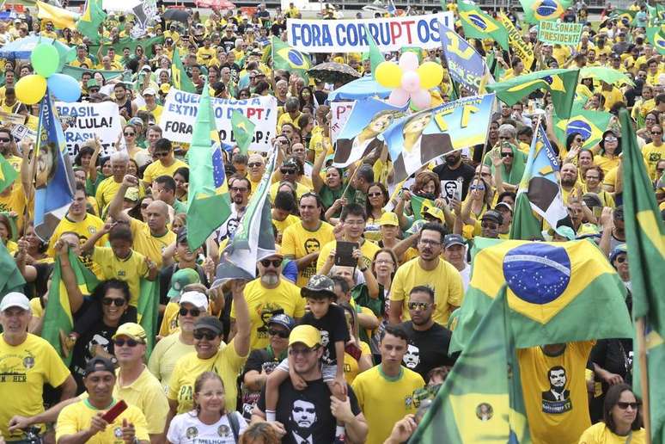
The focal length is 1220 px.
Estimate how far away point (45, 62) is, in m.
11.48
